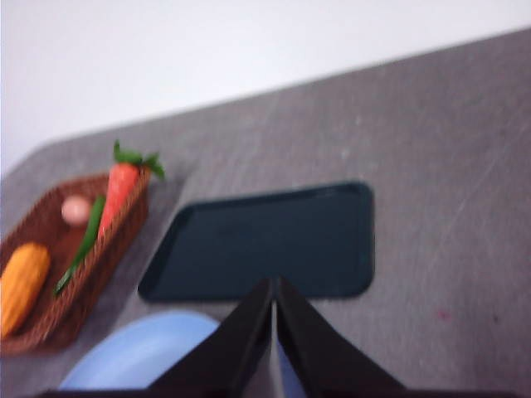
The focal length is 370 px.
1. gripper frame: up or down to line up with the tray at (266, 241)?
down
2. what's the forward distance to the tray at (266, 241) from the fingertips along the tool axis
27.7 centimeters
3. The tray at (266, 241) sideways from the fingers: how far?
left by 0.7 centimeters
